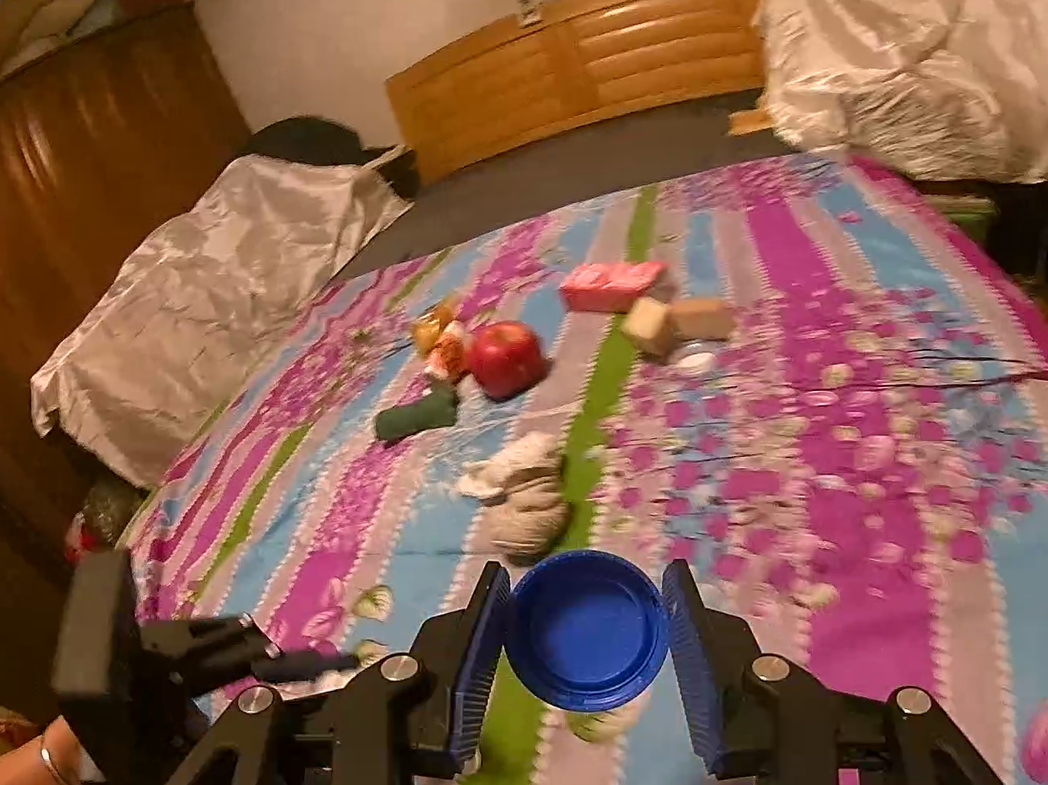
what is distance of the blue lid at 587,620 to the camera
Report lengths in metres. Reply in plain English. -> In camera coordinates, the blue lid at 587,620 has a depth of 0.112 metres.
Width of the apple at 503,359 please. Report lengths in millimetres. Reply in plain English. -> The real-world width of the apple at 503,359 is close to 77 millimetres.
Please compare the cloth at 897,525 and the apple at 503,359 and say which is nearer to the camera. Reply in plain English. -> In the depth comparison of the cloth at 897,525 and the apple at 503,359, the closer one is the cloth.
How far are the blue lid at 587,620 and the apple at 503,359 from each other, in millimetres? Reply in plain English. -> In the real scene, the blue lid at 587,620 and the apple at 503,359 are separated by 397 millimetres, point to point.
